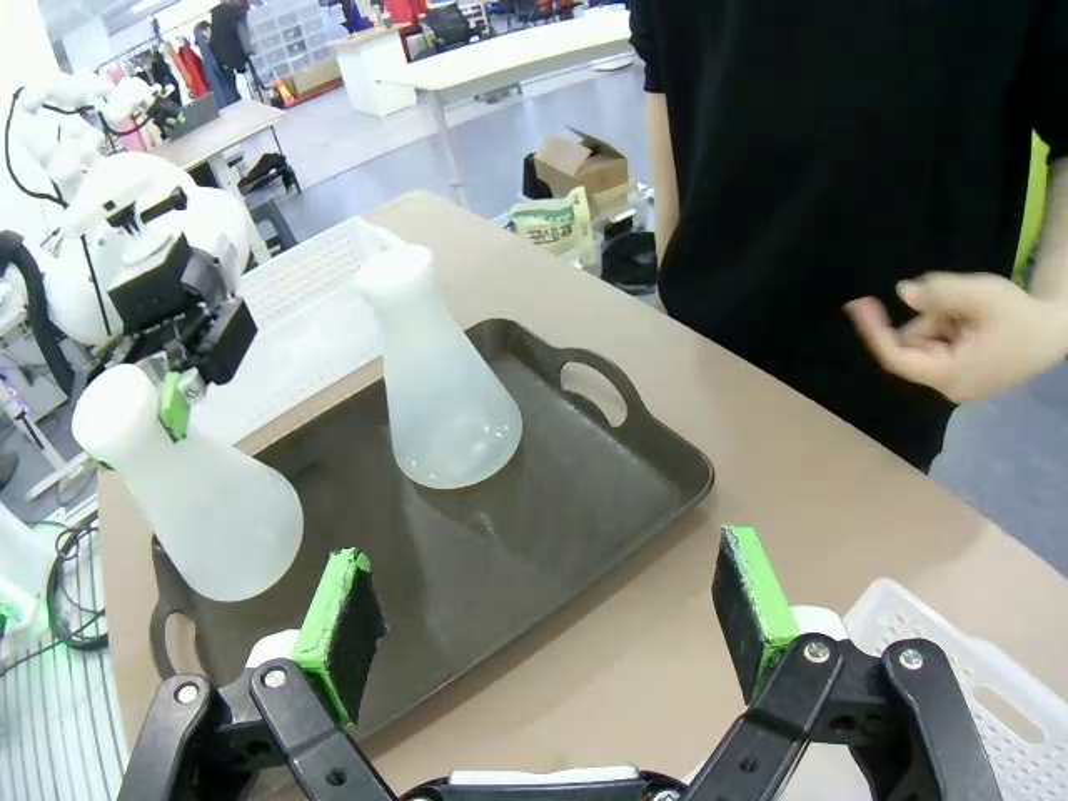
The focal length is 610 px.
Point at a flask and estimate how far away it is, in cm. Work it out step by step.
Location: (454, 416)
Edge pixels: (415, 245), (468, 484)
Size in pixels = √((468 − 415)² + (484 − 245)²) = 245 px
Physical size ≈ 17.5 cm
Distance = focal length × physical size / size in pixels = 610 × 17.5 / 245 = 43.6 cm
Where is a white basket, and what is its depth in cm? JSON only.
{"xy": [888, 616], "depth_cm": 26.3}
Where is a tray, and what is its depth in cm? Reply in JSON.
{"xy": [476, 563], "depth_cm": 41.1}
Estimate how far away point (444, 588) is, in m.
0.401
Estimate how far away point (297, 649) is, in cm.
9.5
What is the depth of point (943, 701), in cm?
7.0
